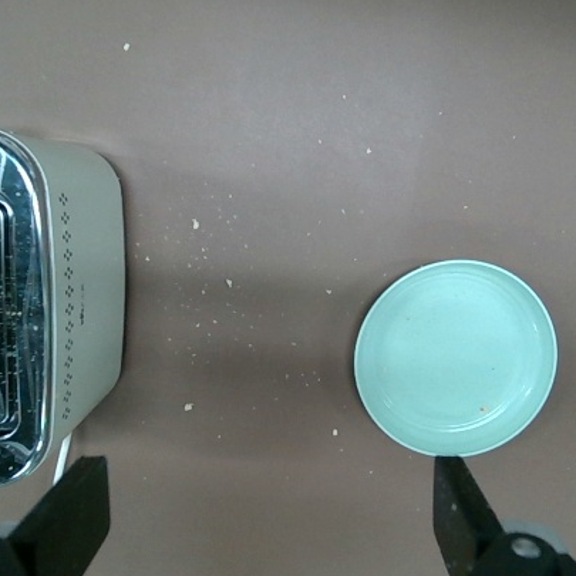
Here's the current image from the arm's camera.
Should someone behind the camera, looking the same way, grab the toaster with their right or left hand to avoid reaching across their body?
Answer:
Left
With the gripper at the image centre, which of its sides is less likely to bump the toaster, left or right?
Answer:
Right
